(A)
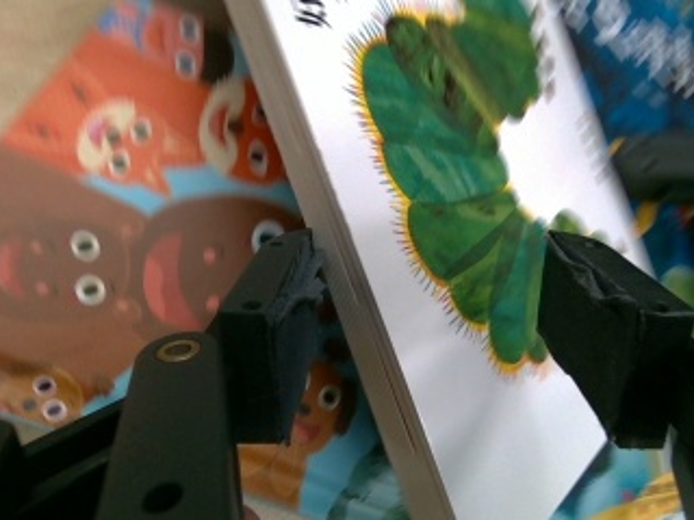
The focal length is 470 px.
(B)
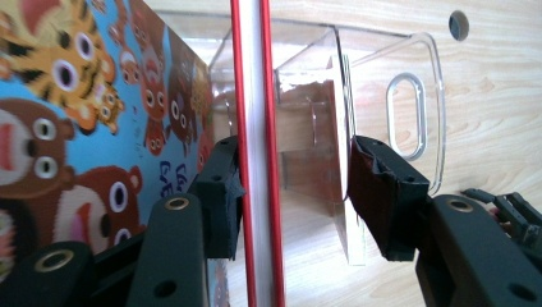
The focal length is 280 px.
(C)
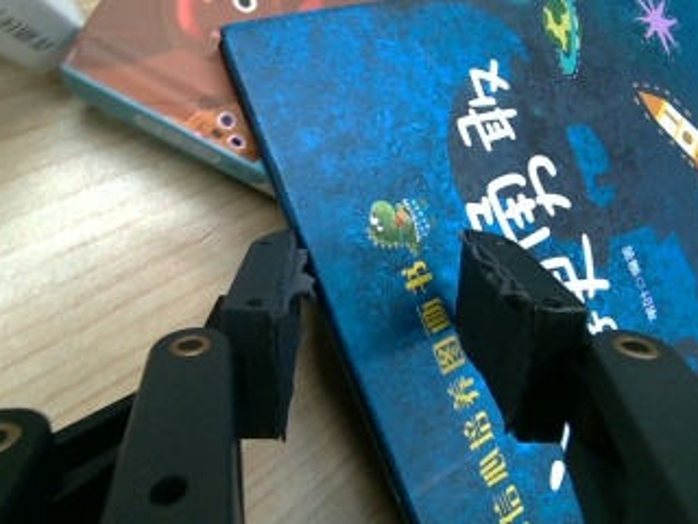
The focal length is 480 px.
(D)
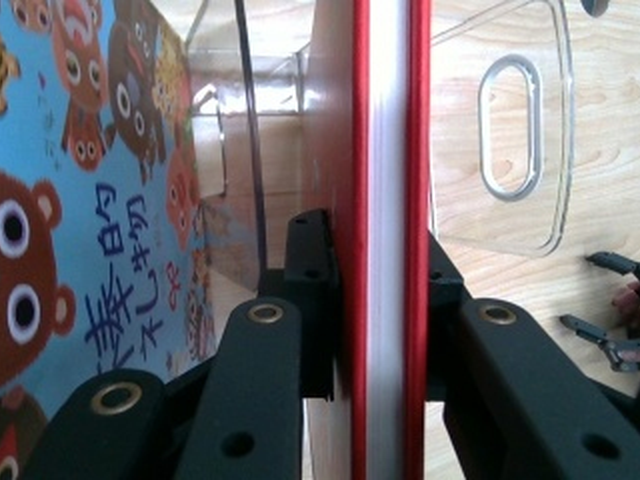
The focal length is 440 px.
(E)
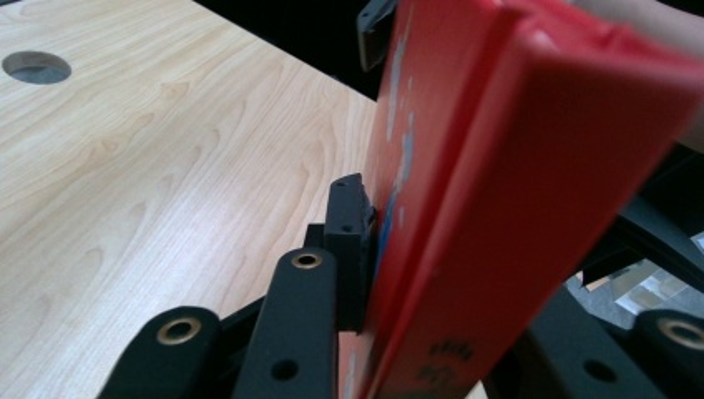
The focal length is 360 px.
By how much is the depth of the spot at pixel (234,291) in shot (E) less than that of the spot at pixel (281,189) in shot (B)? 2.2 in
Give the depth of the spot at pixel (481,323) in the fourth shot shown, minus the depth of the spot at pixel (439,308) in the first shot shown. -0.8 in
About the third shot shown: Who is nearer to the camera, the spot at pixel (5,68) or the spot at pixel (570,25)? the spot at pixel (5,68)
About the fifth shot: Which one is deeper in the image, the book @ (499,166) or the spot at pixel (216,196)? the spot at pixel (216,196)
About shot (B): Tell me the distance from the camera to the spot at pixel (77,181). 3.3 in
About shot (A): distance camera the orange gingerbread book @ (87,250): 4.3 in
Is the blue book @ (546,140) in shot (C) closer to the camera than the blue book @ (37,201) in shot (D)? no
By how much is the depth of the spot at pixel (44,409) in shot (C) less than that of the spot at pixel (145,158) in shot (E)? 8.9 in
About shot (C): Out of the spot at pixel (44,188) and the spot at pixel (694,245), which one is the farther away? the spot at pixel (694,245)
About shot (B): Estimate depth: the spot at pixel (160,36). 6.2 in
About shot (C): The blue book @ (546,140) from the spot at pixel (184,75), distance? 3.8 in
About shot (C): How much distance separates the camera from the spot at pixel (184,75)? 4.0 in
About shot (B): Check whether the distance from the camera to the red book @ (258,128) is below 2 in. no
